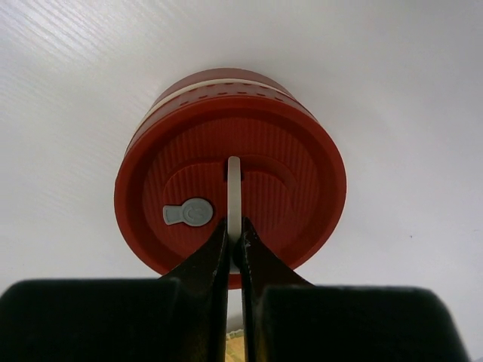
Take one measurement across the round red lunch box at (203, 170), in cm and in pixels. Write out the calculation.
Actual size ≈ 10.5 cm
Edge pixels: (118, 174), (343, 165)
Apparent size = √((343 - 118)² + (174 - 165)²) = 225 px
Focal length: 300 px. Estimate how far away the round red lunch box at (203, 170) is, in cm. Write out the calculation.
Depth = focal length · actual size / apparent size = 300 · 10.5 / 225 = 14.0 cm
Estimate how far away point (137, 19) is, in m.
0.159
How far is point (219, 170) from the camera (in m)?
0.138
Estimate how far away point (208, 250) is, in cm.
10.0
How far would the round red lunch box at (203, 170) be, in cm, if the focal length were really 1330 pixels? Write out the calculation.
Depth = focal length · actual size / apparent size = 1330 · 10.5 / 225 = 62.1 cm
